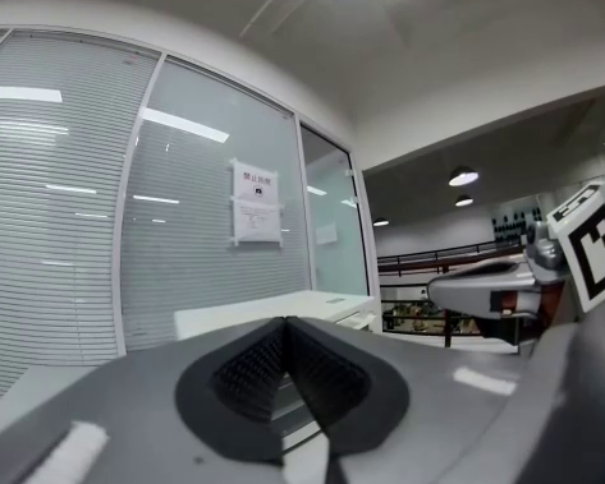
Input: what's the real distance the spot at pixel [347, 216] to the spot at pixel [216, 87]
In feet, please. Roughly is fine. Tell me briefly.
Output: The distance separating the spot at pixel [347, 216] and the spot at pixel [216, 87] is roughly 5ft.
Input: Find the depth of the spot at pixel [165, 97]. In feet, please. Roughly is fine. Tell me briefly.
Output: Along the camera's viewing axis, the spot at pixel [165, 97] is 2ft out.
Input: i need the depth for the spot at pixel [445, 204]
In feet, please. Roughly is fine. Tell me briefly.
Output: The camera is separated from the spot at pixel [445, 204] by 17ft.
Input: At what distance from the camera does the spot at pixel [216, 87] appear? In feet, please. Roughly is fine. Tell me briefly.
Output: The spot at pixel [216, 87] lies at roughly 3ft from the camera.
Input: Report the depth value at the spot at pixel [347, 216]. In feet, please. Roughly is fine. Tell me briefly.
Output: Looking through the camera, the spot at pixel [347, 216] is about 6ft away.
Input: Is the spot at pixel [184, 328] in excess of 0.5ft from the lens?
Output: Yes.
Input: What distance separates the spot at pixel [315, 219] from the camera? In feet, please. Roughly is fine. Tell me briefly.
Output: The spot at pixel [315, 219] has a depth from the camera of 5ft.
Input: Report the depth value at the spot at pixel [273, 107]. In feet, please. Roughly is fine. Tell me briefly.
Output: In camera coordinates, the spot at pixel [273, 107] has a depth of 4ft.
